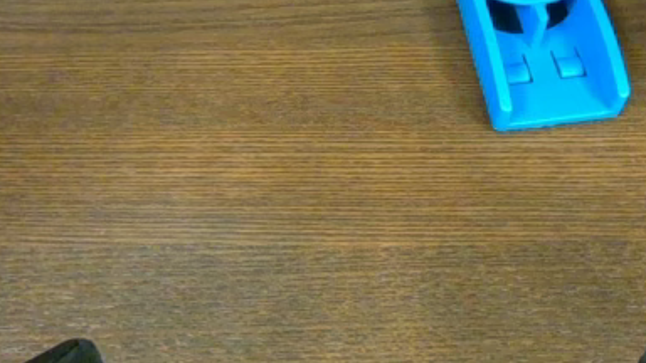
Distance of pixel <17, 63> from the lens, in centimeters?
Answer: 26.5
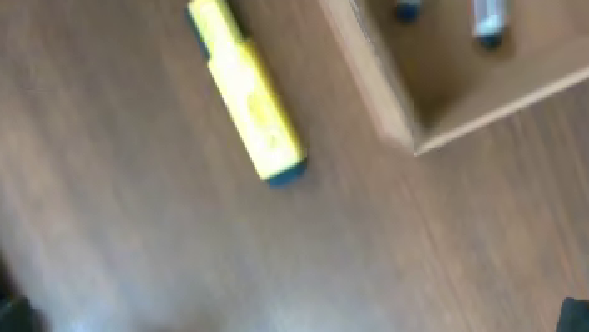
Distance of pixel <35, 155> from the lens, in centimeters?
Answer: 32.7
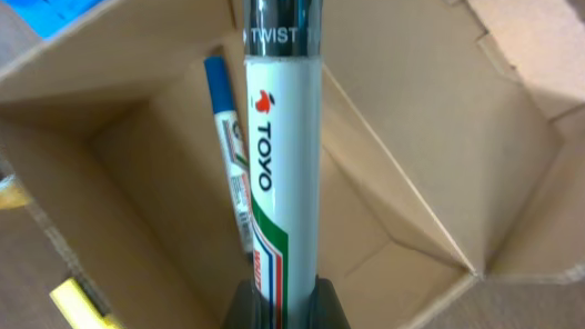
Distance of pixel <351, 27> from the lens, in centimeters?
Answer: 16.5
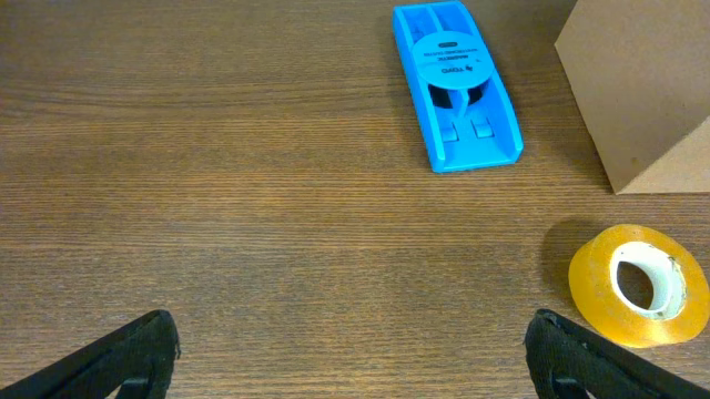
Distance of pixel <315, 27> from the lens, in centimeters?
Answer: 29.5
